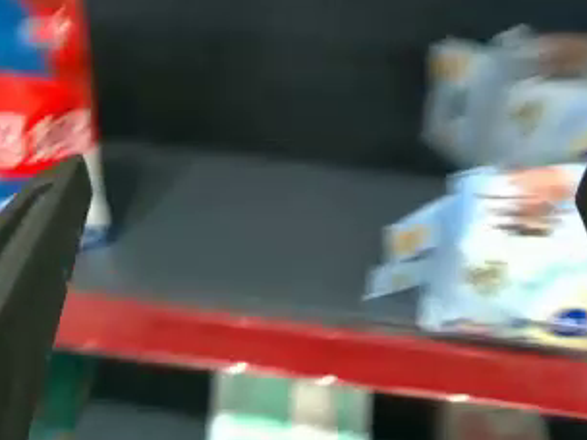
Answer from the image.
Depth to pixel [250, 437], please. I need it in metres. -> 0.667m
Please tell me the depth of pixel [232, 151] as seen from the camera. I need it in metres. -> 0.472m
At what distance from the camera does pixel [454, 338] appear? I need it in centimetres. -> 37.9cm
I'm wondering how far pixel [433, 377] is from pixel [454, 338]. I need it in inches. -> 1.1in
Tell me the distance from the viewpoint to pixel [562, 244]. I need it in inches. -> 12.0in
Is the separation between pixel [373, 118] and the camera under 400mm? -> no
